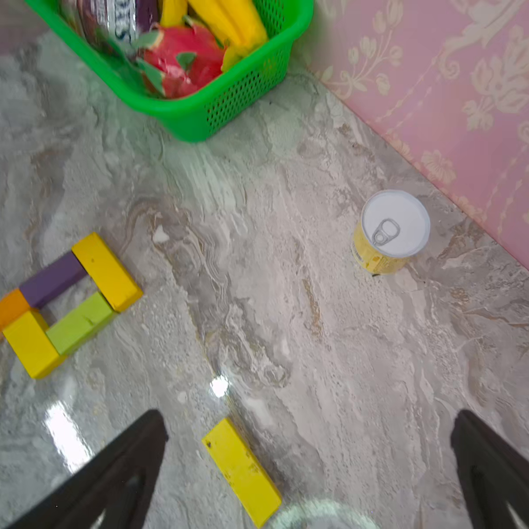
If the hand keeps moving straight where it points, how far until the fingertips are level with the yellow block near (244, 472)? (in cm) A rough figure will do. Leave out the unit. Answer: 10
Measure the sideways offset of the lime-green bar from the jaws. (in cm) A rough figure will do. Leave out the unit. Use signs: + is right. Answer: -24
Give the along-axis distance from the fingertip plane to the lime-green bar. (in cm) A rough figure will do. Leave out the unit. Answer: 18
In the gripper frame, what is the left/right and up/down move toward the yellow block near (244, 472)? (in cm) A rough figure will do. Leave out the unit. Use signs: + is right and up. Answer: (-6, -20)
